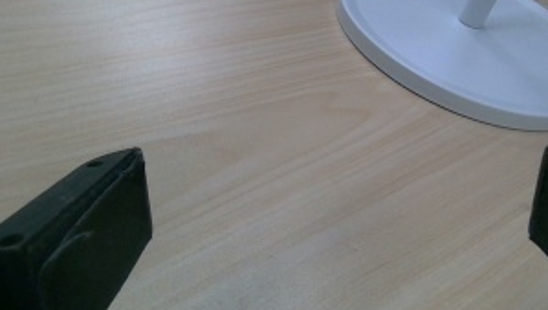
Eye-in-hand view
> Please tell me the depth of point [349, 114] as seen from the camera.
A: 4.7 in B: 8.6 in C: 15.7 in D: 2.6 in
B
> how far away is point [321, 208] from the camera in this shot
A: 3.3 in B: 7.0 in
B
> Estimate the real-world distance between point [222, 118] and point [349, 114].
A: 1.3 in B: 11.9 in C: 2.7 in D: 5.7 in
C
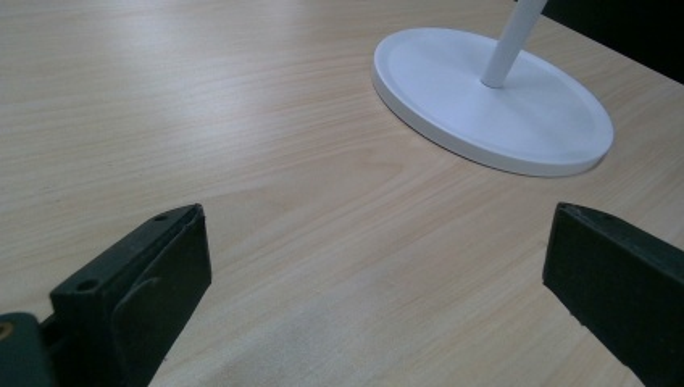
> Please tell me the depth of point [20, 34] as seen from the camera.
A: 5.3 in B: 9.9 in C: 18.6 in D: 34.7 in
B
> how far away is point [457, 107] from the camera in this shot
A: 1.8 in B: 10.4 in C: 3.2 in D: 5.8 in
B
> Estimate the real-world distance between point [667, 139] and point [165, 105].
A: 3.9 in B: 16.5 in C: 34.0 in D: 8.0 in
B
